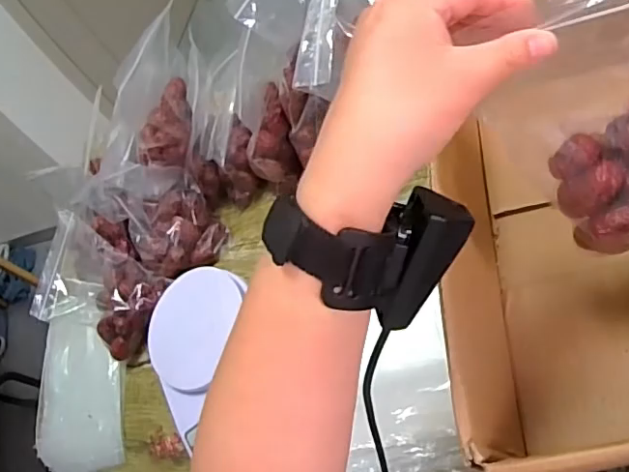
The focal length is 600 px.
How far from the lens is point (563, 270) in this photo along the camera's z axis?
469 mm

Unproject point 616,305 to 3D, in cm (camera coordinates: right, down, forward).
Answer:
(23.9, 6.0, 43.4)

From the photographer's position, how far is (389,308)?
0.302 m

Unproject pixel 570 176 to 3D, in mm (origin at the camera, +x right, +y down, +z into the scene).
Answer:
(147, -34, 320)

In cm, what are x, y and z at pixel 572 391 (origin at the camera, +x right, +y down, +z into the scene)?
(19.8, 13.0, 43.5)

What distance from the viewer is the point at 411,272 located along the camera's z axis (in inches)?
11.41

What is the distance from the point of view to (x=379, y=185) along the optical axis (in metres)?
0.239

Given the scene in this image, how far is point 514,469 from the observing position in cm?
29.8

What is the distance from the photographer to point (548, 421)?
434mm

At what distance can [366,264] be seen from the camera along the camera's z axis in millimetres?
249

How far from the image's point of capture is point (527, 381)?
45.6 cm

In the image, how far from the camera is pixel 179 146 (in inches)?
26.60
